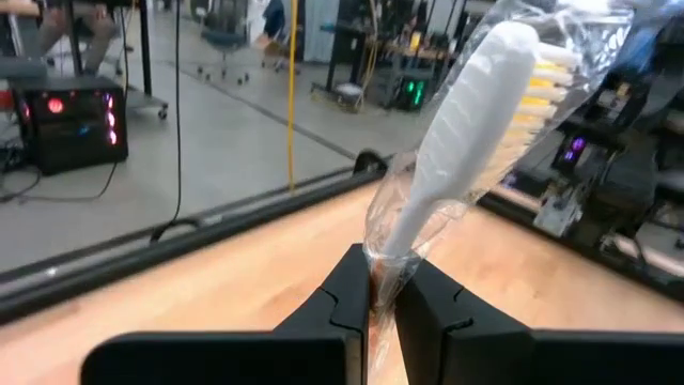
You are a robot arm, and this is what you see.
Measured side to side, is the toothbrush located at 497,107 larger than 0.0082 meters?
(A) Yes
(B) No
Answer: A
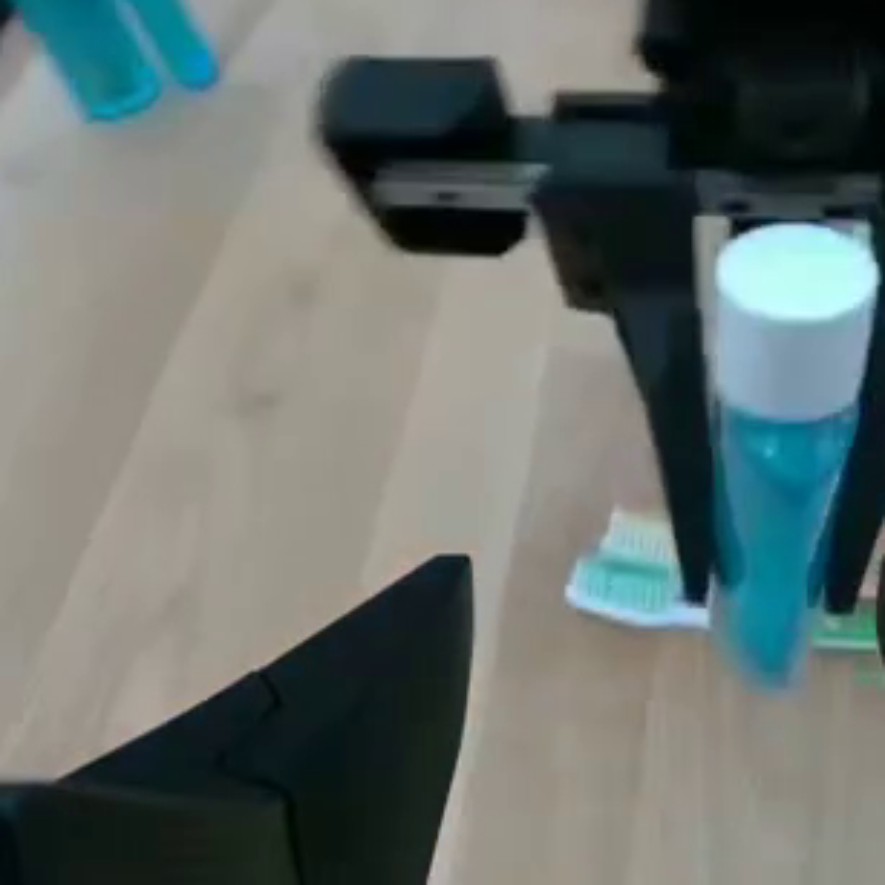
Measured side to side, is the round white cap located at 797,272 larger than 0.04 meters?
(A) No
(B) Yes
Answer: A
